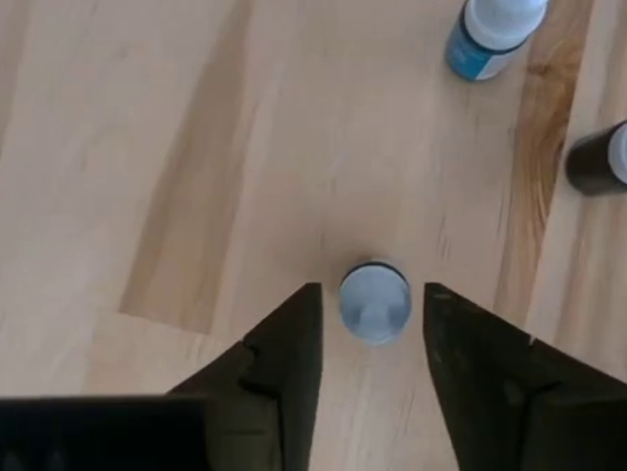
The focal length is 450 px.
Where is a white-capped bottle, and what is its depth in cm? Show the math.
Position in the image: (507, 3)
Opposite edges: (466, 4), (528, 35)
Size in the image = √((528 - 466)² + (35 - 4)²) = 69 px
Physical size ≈ 1.6 cm
Distance = focal length · physical size / size in the image = 450 · 1.6 / 69 = 10.4 cm
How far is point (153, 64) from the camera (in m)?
0.142
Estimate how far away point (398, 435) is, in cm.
13.6
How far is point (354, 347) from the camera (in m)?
0.137
